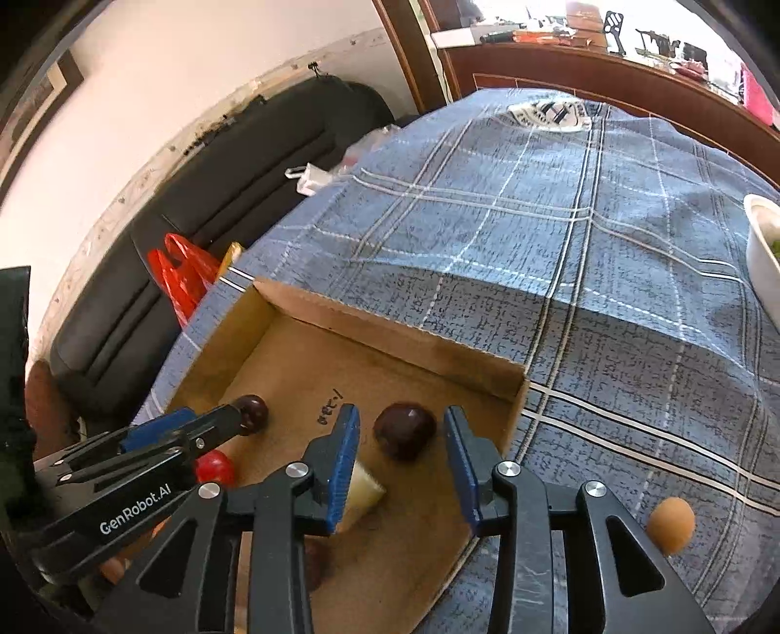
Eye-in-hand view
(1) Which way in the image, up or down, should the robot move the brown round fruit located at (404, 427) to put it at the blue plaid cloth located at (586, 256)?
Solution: up
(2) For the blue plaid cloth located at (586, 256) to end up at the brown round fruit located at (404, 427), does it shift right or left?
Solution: left
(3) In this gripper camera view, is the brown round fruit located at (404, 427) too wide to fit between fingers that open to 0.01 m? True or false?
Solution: true
